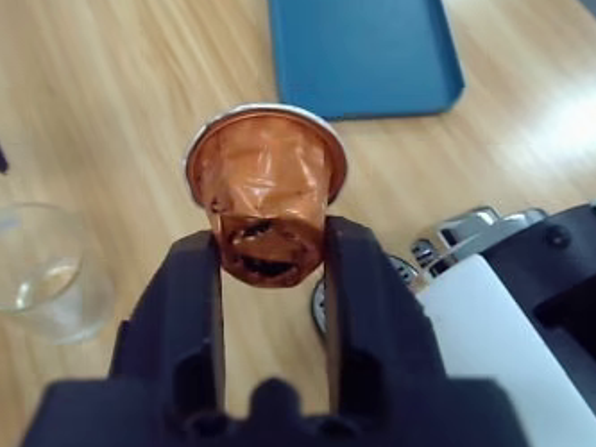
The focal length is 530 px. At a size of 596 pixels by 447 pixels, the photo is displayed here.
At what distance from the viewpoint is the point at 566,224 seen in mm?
190

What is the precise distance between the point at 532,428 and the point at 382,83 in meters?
0.392

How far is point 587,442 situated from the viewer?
15.6 cm

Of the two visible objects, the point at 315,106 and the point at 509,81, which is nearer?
the point at 315,106

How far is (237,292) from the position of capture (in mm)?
401

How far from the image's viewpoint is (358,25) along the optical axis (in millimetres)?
537

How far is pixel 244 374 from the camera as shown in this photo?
1.218ft

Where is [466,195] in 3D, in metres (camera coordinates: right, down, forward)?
(0.141, -0.023, 0.456)

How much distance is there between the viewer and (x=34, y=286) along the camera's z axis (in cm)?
38.8

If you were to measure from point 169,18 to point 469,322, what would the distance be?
0.458 metres

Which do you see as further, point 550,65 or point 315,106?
point 550,65

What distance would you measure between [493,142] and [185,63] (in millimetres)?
289

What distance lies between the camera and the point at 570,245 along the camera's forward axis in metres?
0.185

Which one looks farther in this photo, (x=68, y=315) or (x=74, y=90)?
(x=74, y=90)

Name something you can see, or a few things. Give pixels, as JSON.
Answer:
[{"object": "orange coffee capsule", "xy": [262, 185]}]

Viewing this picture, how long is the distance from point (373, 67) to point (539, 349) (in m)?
0.394

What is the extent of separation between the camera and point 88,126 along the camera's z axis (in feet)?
1.516

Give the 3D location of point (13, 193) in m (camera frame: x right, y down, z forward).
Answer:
(-0.232, -0.024, 0.425)
